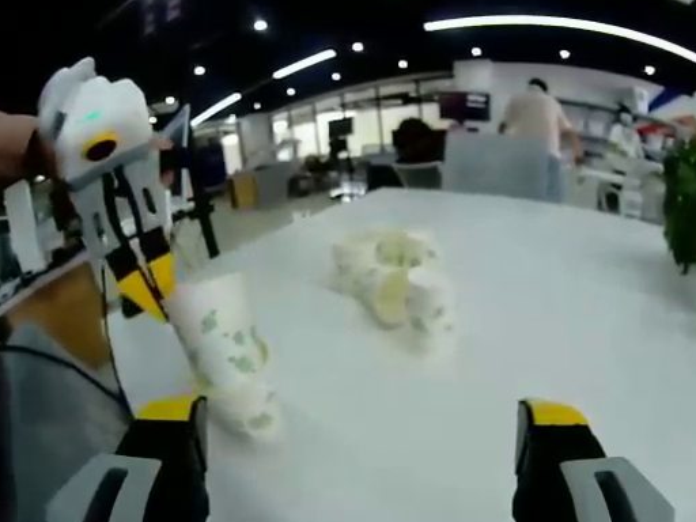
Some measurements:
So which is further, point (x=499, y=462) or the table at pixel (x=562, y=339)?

the table at pixel (x=562, y=339)

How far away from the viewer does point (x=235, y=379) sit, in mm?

176 millimeters

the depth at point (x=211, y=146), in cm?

521.0 centimeters

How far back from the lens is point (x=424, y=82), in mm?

4631 millimeters

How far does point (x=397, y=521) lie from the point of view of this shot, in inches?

5.3 inches

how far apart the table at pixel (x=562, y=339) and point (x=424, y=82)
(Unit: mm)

5738 millimeters

